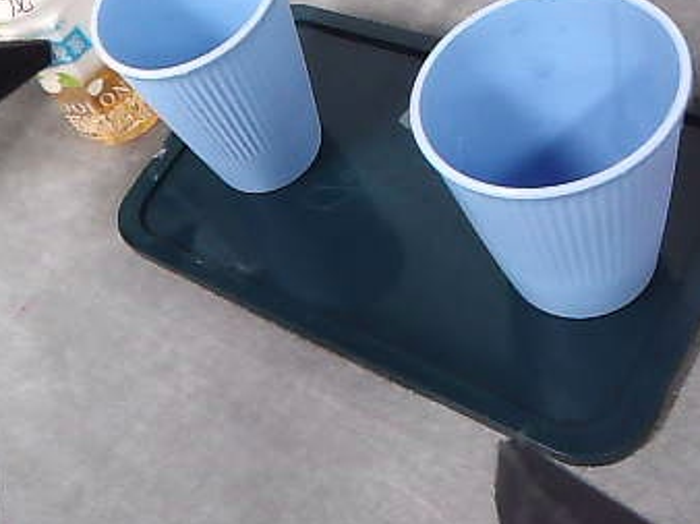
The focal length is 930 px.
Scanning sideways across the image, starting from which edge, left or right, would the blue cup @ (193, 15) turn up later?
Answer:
right
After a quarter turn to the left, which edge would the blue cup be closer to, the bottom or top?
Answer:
bottom
